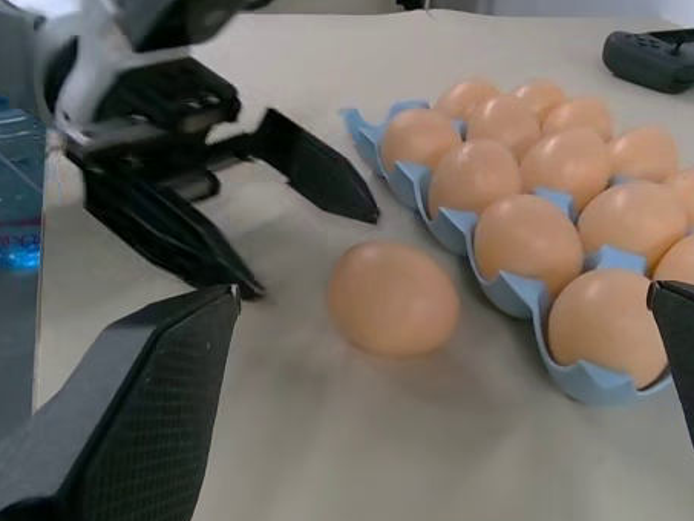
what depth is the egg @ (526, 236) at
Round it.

23 cm

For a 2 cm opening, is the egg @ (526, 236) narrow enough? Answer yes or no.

No

